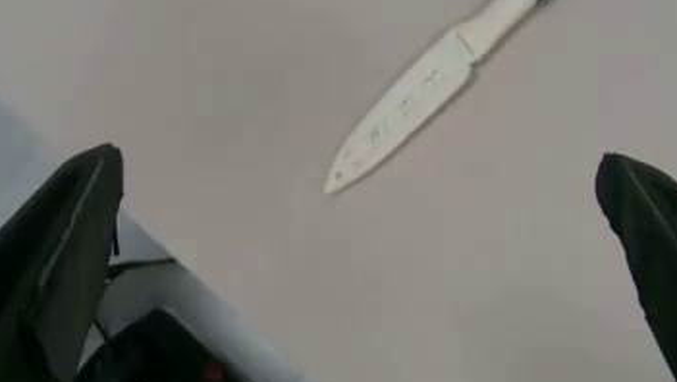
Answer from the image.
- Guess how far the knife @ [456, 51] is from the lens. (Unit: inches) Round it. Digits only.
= 14
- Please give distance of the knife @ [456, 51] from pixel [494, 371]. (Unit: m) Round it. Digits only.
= 0.17
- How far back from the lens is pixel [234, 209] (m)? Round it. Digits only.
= 0.35
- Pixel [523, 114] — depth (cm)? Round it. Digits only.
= 34
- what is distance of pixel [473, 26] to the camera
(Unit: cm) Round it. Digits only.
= 35
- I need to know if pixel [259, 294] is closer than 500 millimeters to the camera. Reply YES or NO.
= YES.
